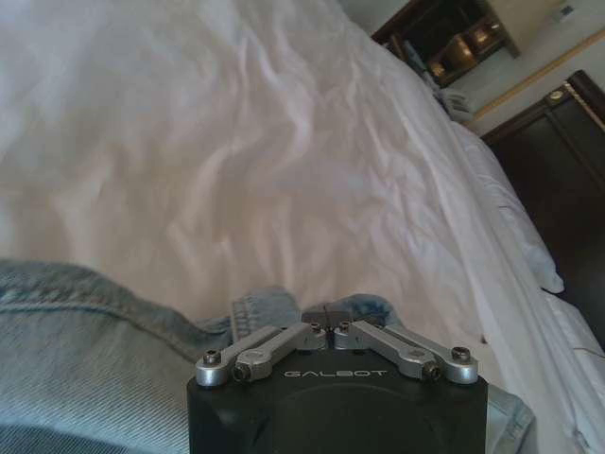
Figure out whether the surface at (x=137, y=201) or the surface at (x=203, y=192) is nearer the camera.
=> surface at (x=137, y=201)
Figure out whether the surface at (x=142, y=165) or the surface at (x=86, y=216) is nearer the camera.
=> surface at (x=86, y=216)
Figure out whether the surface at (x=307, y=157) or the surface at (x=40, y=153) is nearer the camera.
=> surface at (x=40, y=153)
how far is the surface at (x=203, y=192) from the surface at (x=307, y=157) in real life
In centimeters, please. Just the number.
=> 20.1
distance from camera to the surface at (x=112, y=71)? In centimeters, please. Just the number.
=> 31.6
